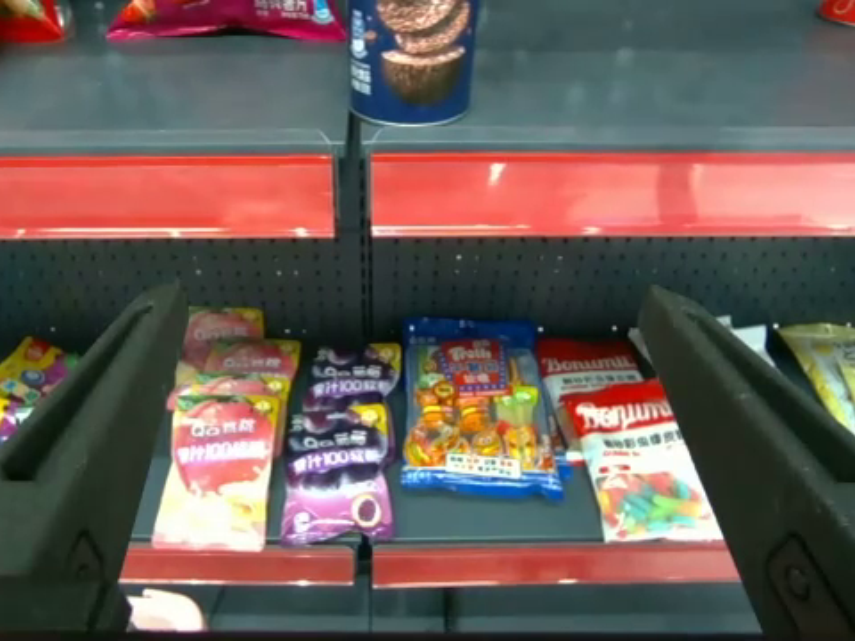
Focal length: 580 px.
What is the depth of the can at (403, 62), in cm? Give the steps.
Real size ≈ 6.0 cm
Opposite edges: (351, 62), (471, 62)
Size in the image = 471 − 351 = 120 px
Depth = focal length × real size / size in the image = 580 × 6.0 / 120 = 29.0 cm
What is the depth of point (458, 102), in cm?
29.2
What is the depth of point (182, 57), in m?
0.381
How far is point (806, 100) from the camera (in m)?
0.312
